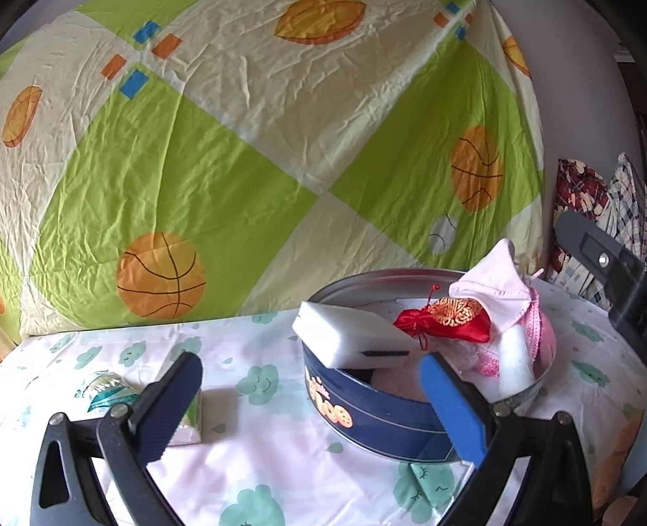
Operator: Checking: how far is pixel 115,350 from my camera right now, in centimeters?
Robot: 28.9
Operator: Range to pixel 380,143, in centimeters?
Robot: 34.9
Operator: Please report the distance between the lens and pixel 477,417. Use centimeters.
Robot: 6.0
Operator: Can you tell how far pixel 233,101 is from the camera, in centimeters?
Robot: 27.8
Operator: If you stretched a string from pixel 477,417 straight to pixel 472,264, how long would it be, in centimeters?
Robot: 47.0
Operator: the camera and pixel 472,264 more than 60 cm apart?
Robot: No.
